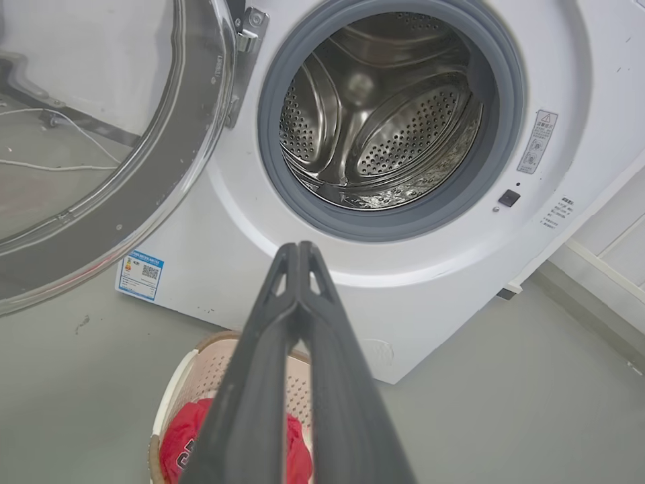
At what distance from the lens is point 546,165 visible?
45.7 centimetres

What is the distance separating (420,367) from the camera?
861 mm

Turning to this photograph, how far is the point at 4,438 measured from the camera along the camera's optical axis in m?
0.40

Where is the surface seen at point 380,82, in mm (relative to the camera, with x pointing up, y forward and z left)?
(368, 758, -132)

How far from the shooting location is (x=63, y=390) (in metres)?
0.47

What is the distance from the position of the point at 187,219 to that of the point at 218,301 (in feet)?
0.58

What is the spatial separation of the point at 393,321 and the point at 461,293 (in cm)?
12.9

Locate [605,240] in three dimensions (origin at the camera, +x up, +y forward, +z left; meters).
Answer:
(0.005, 1.717, -1.438)

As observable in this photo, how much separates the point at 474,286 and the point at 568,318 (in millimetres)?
1307

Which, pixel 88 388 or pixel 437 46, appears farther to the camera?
pixel 437 46

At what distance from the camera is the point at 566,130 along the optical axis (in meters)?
0.43

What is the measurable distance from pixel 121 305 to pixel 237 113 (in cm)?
44.6

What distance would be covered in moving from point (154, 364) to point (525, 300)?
145.0 cm

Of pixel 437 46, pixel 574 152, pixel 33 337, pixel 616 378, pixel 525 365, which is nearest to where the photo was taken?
pixel 574 152

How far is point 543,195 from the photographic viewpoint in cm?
47.2

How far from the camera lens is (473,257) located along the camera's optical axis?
0.53 m

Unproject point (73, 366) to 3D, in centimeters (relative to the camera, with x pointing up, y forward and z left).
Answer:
(-19.9, 50.2, 39.8)

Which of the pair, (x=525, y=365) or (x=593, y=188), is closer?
(x=593, y=188)

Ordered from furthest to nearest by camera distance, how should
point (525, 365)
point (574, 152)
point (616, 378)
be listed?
point (616, 378)
point (525, 365)
point (574, 152)

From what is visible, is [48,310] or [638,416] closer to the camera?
[48,310]

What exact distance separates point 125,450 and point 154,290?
25.3 cm

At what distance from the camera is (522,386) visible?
38.78 inches

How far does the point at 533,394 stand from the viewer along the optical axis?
98.3 cm
